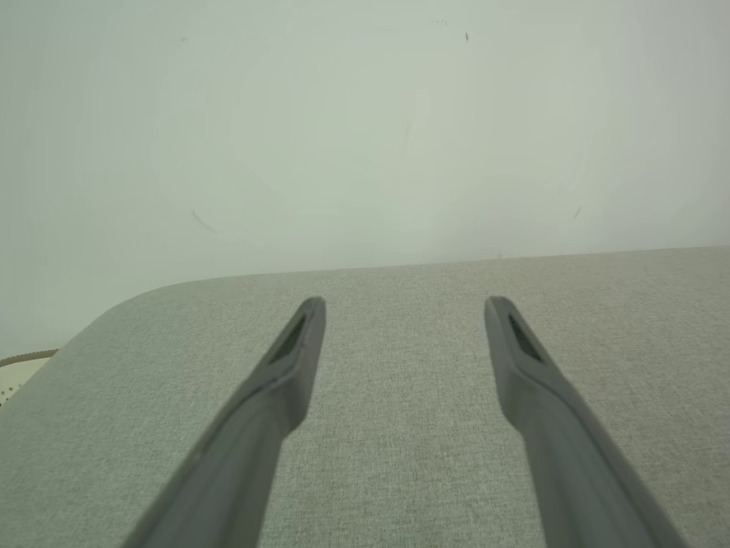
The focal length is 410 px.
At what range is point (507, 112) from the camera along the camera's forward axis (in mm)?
520

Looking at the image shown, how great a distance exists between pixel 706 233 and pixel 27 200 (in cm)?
102.4

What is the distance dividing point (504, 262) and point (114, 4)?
0.558 meters

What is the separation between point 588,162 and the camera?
543 millimetres

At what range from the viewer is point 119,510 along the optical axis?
219mm

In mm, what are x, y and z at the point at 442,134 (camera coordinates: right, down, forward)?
(104, -190, 536)

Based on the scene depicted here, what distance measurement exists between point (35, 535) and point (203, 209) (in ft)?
1.481

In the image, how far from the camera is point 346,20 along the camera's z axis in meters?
0.486

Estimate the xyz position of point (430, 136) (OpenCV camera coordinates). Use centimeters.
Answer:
(8.8, -18.6, 53.8)

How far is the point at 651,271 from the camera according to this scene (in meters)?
0.382

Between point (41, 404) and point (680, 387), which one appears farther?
point (41, 404)

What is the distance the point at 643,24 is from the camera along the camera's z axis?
467mm

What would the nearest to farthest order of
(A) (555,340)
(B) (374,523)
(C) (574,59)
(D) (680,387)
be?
(B) (374,523)
(D) (680,387)
(A) (555,340)
(C) (574,59)

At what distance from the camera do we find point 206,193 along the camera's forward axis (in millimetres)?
586

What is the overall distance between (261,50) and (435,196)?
29.3 centimetres

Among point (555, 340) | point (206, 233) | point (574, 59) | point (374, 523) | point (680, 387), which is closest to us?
point (374, 523)

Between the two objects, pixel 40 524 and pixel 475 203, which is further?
pixel 475 203

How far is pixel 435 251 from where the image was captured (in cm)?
60.9

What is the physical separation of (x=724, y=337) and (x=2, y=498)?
1.594 ft

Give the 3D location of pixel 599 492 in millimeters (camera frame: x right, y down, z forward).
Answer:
(35, 33, 58)

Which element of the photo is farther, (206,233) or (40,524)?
(206,233)

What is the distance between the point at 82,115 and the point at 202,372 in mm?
449

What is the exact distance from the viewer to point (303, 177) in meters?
0.569
